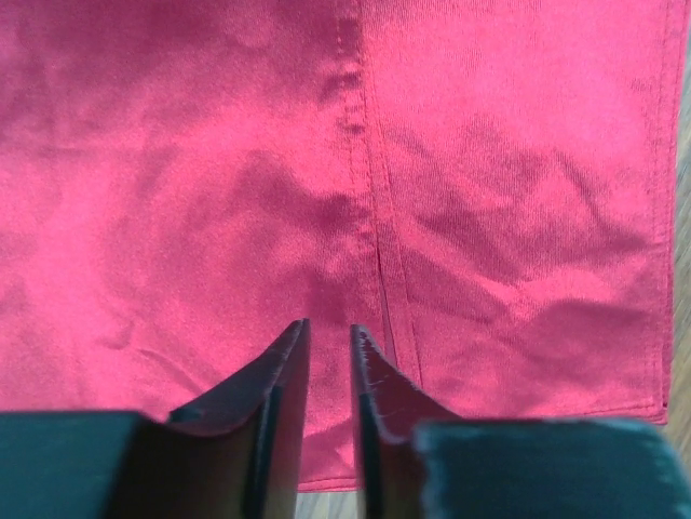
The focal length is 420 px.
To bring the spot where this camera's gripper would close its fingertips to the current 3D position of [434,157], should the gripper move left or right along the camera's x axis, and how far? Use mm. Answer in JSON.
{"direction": "right", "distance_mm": 39}

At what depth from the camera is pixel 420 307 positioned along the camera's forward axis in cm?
17.4

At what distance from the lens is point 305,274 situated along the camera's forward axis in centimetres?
17.1

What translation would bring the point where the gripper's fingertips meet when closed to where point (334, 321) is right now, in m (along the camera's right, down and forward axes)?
(0.001, 0.000, 0.028)

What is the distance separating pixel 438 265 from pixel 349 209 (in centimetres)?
4.2

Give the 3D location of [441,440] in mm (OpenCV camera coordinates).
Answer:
(7, 14, 32)

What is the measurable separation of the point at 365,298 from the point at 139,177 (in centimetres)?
10.0

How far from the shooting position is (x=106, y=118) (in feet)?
0.510

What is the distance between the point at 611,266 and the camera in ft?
0.551

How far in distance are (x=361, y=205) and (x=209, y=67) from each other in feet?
0.243

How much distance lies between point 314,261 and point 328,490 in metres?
0.114

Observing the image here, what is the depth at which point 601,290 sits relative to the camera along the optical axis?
0.171 metres

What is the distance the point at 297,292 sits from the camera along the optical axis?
0.567 feet

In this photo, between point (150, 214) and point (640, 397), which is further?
point (640, 397)

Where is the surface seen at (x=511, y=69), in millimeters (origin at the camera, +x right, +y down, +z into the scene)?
(57, -69, 149)

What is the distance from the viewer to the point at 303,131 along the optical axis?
0.512 ft

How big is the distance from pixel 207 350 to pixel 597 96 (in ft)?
0.601

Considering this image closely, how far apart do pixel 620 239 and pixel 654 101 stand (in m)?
0.052

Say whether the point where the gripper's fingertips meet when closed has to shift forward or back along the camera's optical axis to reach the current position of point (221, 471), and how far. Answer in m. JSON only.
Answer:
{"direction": "back", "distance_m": 0.100}

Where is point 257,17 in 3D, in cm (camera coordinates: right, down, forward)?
(-3.3, -8.6, 14.6)

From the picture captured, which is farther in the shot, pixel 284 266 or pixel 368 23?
pixel 284 266

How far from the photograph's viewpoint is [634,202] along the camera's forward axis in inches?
6.34

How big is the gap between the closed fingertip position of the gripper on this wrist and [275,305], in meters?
0.036

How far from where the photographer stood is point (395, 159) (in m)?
0.158
